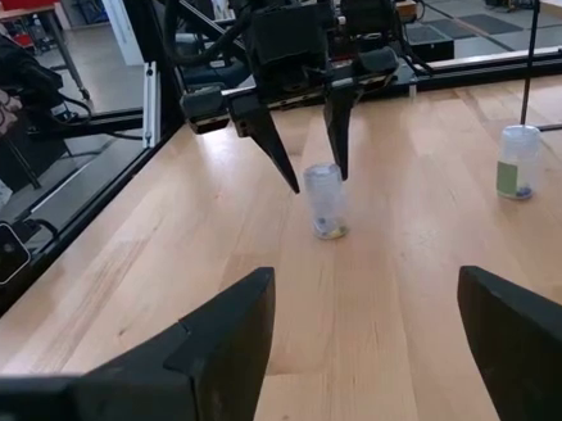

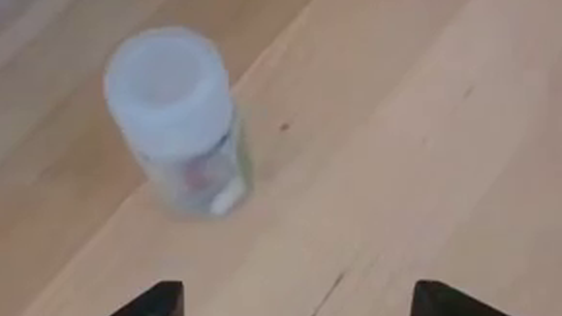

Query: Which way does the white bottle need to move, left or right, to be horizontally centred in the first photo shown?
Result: left
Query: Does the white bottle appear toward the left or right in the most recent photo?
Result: left
